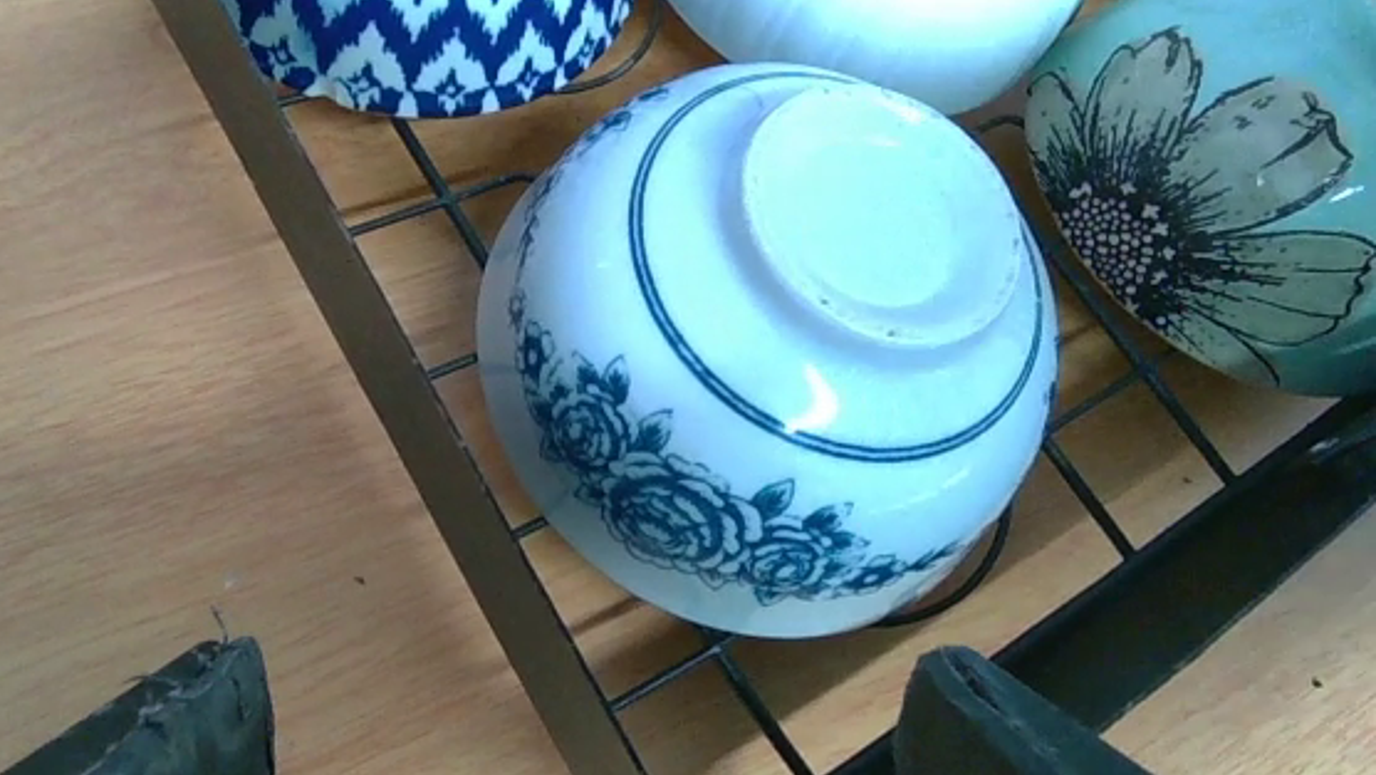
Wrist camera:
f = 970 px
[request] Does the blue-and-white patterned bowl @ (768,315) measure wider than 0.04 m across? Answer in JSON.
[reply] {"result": true}
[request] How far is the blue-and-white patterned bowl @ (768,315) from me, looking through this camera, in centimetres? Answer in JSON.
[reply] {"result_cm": 15}
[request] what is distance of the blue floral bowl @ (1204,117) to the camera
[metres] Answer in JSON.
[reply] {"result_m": 0.20}
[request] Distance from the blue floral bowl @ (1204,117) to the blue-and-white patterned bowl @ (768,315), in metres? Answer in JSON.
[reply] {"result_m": 0.12}
